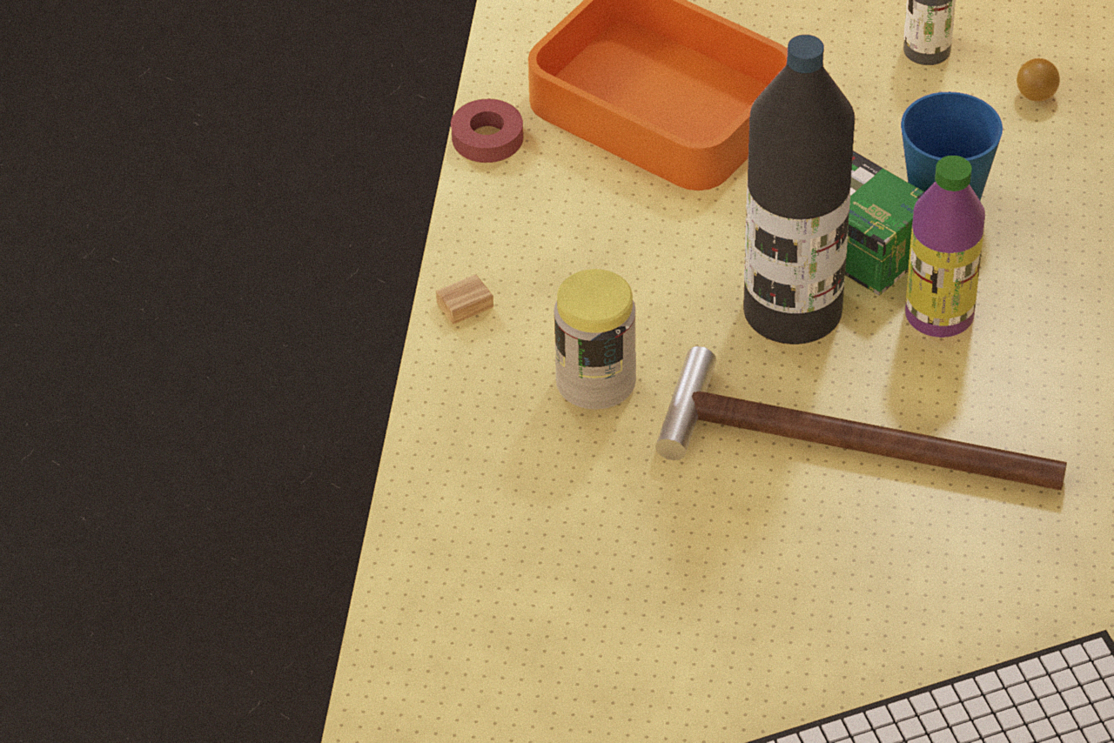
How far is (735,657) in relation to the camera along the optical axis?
8.766ft

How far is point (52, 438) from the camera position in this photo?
3.923 metres

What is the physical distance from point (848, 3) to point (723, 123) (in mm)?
213

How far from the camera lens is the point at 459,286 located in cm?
293.2

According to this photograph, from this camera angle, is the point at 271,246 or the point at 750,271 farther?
the point at 271,246

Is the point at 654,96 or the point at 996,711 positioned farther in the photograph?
the point at 654,96

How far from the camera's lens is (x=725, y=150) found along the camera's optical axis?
3.012m

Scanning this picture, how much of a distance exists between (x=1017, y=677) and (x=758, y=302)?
439 mm

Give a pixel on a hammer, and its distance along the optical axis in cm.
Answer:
(835, 431), 280.3 cm

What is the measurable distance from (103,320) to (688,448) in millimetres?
1404

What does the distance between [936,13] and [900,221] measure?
0.280 metres

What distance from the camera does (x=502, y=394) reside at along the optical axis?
9.413 ft

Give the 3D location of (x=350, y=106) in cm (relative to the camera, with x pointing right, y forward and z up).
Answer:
(-26.9, 430.2, 34.5)

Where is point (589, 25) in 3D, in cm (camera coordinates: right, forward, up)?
(3.1, 315.0, 33.0)

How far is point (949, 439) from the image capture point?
2793 millimetres

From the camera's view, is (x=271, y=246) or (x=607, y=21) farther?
(x=271, y=246)

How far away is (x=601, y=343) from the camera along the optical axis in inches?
109.70

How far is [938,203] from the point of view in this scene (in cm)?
280.7
